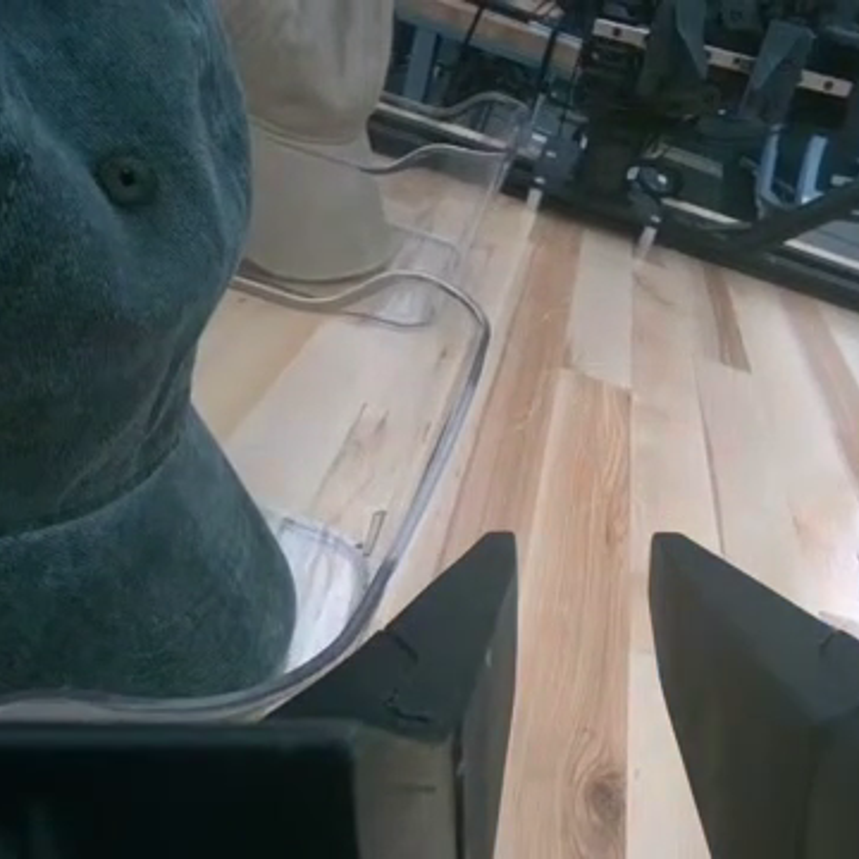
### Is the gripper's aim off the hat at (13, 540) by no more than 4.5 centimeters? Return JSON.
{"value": false}

